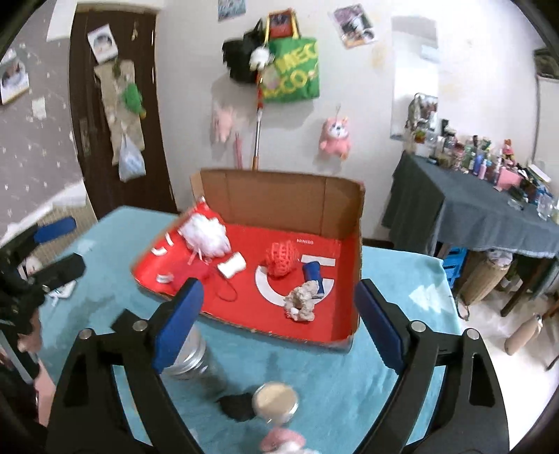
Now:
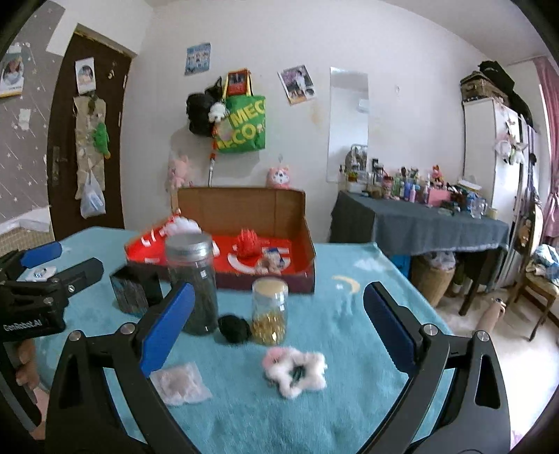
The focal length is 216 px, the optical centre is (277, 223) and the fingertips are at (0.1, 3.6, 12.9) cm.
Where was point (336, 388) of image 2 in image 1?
out of view
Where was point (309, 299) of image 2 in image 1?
[340, 361]
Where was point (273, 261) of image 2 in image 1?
[306, 303]
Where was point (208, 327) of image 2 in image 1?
[213, 388]
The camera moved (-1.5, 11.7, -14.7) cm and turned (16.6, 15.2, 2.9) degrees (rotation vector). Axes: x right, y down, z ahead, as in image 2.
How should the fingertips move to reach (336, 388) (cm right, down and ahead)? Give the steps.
Same point in image 1: out of view, so can't triangulate
Depth ≈ 17.0 cm
Right of the camera ≈ 6.1 cm
Down from the camera ≈ 17.2 cm
Offset = (right, down, depth) − fingertips = (6.1, 17.2, 17.0) − (0.1, 3.6, 12.9) = (6.0, 13.6, 4.1) cm
Would closing now pinch that exact spot? no
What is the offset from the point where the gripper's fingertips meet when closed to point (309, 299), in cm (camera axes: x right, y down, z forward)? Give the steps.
Same point in image 1: (340, 361)
Lens distortion: too large to triangulate
Depth ≈ 33.5 cm
Right of the camera ≈ 5.2 cm
Down from the camera ≈ 12.5 cm
Offset = (right, down, depth) − fingertips = (5.2, 12.5, 33.5) − (0.1, 3.6, 12.9) = (5.1, 8.9, 20.6) cm
Would closing now pinch that exact spot? no
